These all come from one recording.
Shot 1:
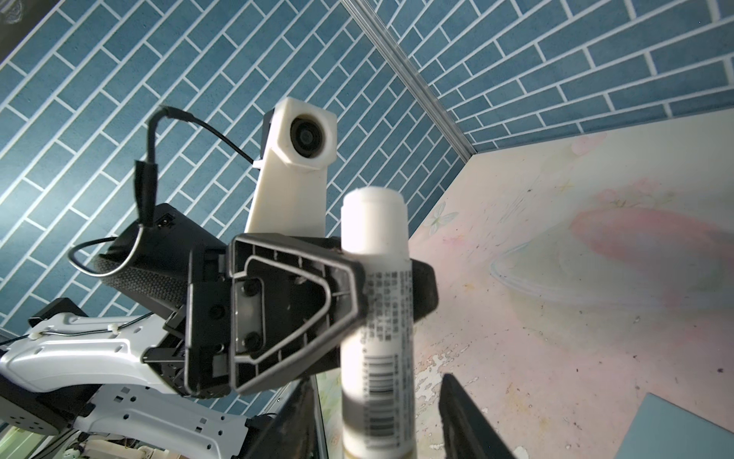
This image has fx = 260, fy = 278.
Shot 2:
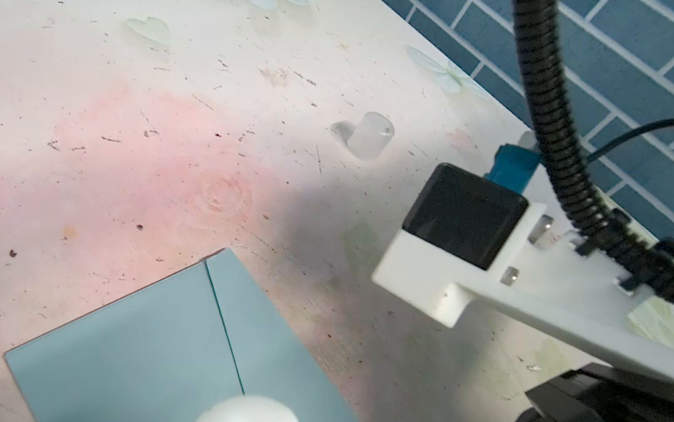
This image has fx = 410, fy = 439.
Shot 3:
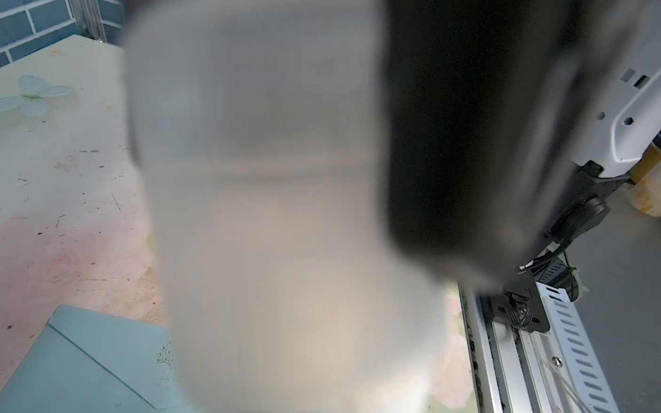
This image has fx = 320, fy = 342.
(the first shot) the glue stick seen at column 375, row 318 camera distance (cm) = 7.8
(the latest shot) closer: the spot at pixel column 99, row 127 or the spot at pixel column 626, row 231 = spot at pixel column 99, row 127
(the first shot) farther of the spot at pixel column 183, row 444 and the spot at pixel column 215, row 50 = spot at pixel column 215, row 50
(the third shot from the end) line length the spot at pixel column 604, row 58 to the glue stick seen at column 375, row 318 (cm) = 54.1
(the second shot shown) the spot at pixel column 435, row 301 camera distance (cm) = 14.7
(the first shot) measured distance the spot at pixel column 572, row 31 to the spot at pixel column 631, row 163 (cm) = 20.4
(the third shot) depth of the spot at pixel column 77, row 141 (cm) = 38.6
